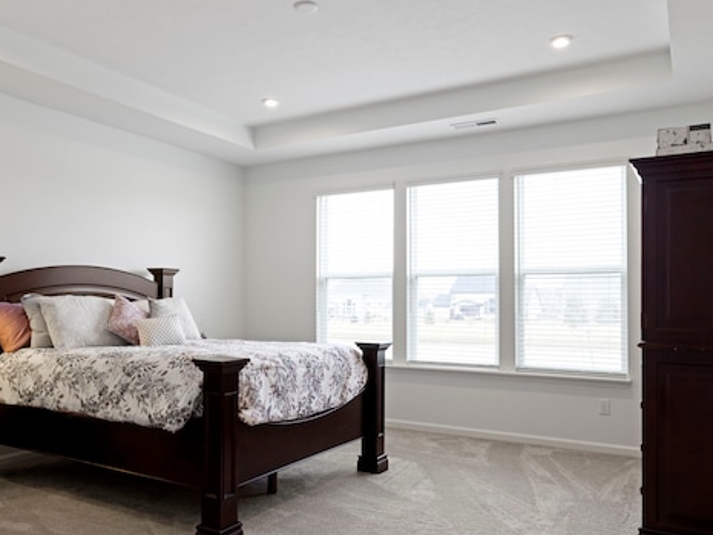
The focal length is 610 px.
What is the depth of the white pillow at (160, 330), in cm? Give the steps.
Endpoints: (138, 336), (183, 330)
True size ≈ 33.0 cm
Size in pixels = √((183 − 138)² + (336 − 330)²) = 45 px
Distance = focal length × true size ÷ size in pixels = 610 × 33.0 ÷ 45 = 447.3 cm
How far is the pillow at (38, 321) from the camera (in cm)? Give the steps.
Endpoints: (32, 293), (41, 348)
True size ≈ 38.1 cm
Size in pixels = √((41 − 32)² + (348 − 293)²) = 56 px
Distance = focal length × true size ÷ size in pixels = 610 × 38.1 ÷ 56 = 415.0 cm
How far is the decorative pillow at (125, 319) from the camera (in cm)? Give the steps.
Endpoints: (141, 300), (128, 344)
True size ≈ 33.0 cm
Size in pixels = √((141 − 128)² + (344 − 300)²) = 46 px
Distance = focal length × true size ÷ size in pixels = 610 × 33.0 ÷ 46 = 437.6 cm
